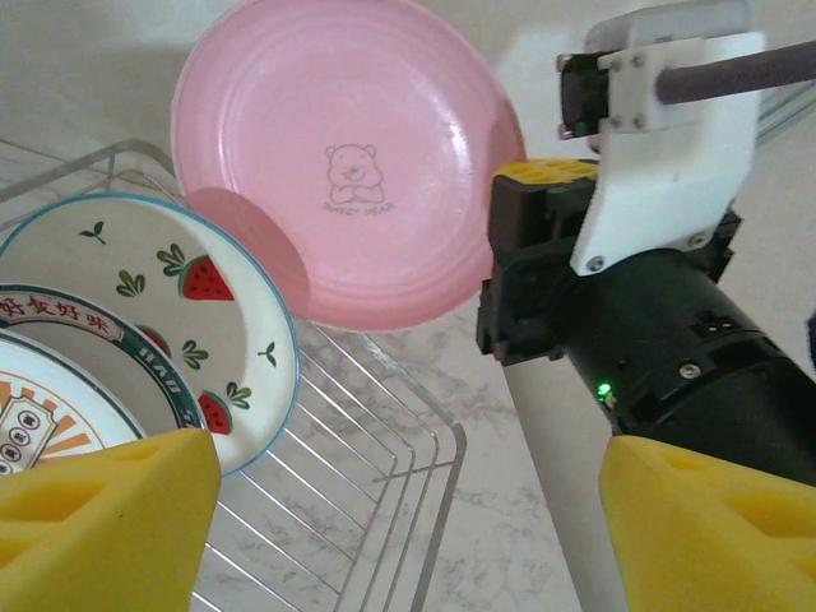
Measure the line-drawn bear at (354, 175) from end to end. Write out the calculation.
Real size ≈ 3.4 cm
Endpoints: (352, 146), (357, 201)
Size in the image = √((357 - 352)² + (201 - 146)²) = 55 px
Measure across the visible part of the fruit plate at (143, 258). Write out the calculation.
Real size ≈ 18.7 cm
Endpoints: (53, 205), (290, 409)
Size in the image = √((290 - 53)² + (409 - 205)²) = 313 px
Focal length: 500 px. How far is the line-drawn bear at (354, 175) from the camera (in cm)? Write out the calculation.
Distance from the camera = focal length · real size / size in the image = 500 · 3.4 / 55 = 30.9 cm
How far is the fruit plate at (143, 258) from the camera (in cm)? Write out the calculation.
Distance from the camera = focal length · real size / size in the image = 500 · 18.7 / 313 = 29.9 cm
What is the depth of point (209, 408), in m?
0.341
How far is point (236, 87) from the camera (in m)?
0.277
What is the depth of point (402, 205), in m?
0.314
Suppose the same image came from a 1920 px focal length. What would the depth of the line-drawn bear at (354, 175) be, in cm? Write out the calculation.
Distance from the camera = focal length · real size / size in the image = 1920 · 3.4 / 55 = 118.7 cm
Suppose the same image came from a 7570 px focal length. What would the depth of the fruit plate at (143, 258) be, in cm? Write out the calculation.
Distance from the camera = focal length · real size / size in the image = 7570 · 18.7 / 313 = 452.3 cm
